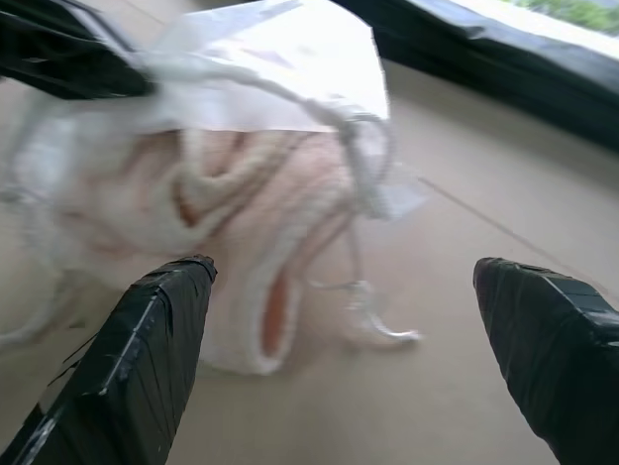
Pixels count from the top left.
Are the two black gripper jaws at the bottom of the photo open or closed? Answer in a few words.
Open
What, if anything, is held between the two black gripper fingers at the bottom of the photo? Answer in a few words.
Nothing
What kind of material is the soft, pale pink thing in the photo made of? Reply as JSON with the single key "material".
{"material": "fabric"}
How far away does point 207,62 sit from the point where this was shot? Answer in mm.
128 mm.
